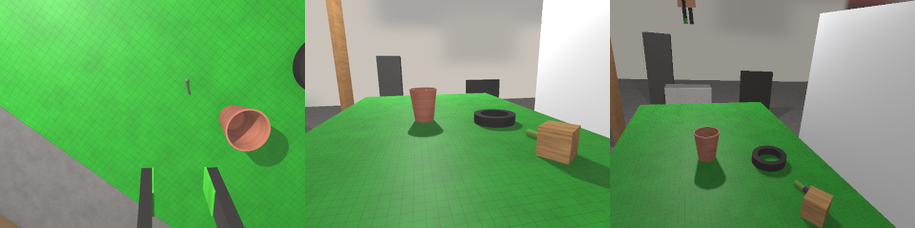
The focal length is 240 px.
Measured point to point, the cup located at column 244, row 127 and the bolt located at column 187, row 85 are 0.14m apart.
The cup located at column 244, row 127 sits 0.47m from the camera.
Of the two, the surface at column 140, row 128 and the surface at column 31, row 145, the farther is the surface at column 31, row 145.
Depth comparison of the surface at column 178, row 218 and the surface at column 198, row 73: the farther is the surface at column 178, row 218.
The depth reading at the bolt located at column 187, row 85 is 0.47m.
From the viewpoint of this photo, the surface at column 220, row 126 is 0.49m away.
